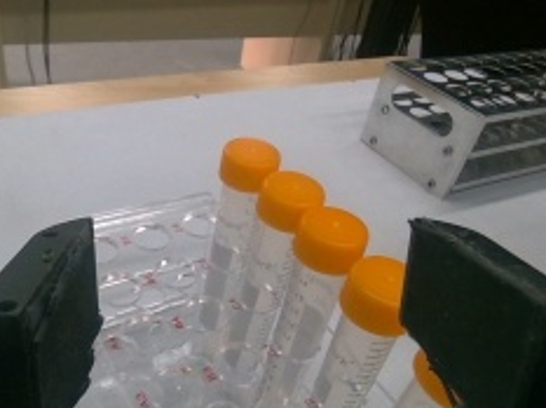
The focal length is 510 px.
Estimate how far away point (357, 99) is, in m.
0.540
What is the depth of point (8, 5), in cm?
142.5
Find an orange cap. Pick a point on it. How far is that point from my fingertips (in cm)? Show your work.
Where the fingertips would meet: pixel (244, 255), depth ≈ 11.2 cm
Orange cap: pixel (331, 233), depth ≈ 14.8 cm
Ahead = object depth - fingertip depth = 14.8 - 11.2 = 3.6 cm
Right of the fingertips ≈ 2.9 cm
Down from the fingertips ≈ -0.6 cm
Distance = √(ahead² + right² + down²) = √(3.6² + 2.9² + (-0.6)²) = 4.7 cm
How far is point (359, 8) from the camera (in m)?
1.791
